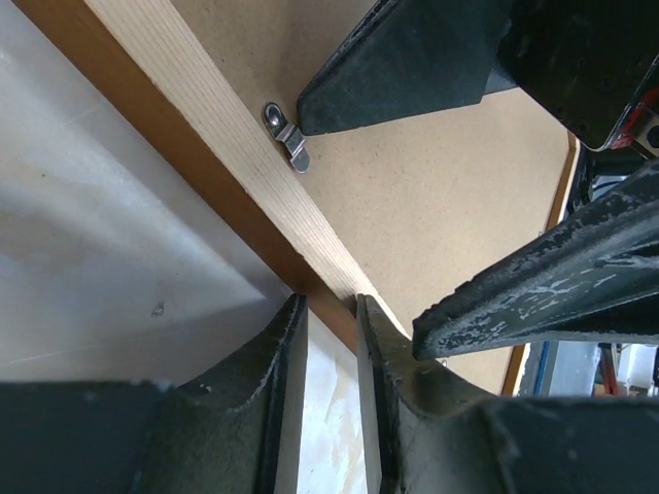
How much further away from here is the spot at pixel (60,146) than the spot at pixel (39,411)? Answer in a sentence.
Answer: The gap is 0.058m.
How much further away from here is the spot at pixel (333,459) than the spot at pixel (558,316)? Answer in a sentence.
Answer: The gap is 0.094m.
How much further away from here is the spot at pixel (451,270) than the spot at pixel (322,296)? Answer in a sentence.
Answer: The gap is 0.102m.
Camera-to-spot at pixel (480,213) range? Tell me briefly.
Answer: 0.273m or so.
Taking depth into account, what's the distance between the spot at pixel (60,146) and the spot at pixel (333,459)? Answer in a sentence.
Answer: I get 0.152m.
